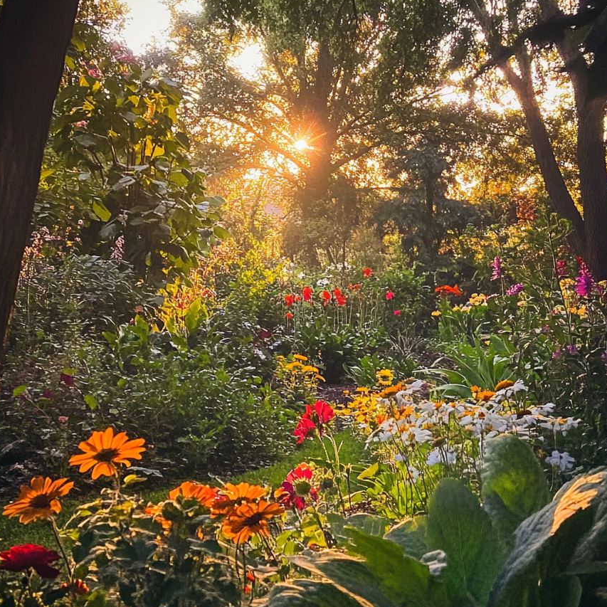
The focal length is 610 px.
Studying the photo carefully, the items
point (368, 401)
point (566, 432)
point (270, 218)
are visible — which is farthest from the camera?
point (270, 218)

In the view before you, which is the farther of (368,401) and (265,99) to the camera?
(265,99)

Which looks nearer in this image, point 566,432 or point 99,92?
point 566,432

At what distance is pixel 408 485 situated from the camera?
265cm

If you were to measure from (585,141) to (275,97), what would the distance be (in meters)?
12.5

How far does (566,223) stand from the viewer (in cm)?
821

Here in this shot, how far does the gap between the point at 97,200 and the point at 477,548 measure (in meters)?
3.86

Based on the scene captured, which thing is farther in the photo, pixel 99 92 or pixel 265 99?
pixel 265 99

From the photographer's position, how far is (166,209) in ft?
15.5

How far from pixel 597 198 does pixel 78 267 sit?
6.33 metres

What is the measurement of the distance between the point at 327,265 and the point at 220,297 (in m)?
3.97

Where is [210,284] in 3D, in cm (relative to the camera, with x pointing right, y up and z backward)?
(-109, 23, -730)

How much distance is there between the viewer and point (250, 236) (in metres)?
8.92

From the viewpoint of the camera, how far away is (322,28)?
13.1 feet

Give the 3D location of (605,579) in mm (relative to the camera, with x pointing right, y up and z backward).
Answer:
(591, -539, -1192)

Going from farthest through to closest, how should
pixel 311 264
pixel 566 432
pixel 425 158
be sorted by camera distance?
1. pixel 311 264
2. pixel 425 158
3. pixel 566 432

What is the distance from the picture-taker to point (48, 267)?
4913 mm

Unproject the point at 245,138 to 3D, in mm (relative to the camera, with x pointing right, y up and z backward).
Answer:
(-1788, 5074, -18832)

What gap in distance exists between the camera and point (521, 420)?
2144 mm

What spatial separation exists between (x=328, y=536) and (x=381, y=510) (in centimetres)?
63

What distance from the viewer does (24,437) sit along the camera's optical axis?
3.39 metres

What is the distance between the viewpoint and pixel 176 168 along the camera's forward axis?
5014 mm

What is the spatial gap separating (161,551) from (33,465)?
2489 mm
